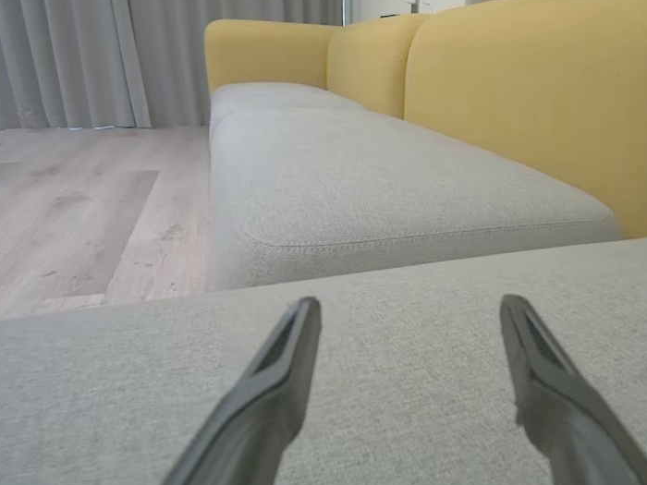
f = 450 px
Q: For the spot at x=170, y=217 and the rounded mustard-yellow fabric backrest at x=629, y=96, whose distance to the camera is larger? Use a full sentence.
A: Checking the spot at x=170, y=217 against the rounded mustard-yellow fabric backrest at x=629, y=96, the farther from the camera turns out to be the spot at x=170, y=217.
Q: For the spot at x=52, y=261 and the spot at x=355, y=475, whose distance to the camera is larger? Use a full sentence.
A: Checking the spot at x=52, y=261 against the spot at x=355, y=475, the farther from the camera turns out to be the spot at x=52, y=261.
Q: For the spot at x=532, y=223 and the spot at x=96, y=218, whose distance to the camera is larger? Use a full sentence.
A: Checking the spot at x=532, y=223 against the spot at x=96, y=218, the farther from the camera turns out to be the spot at x=96, y=218.
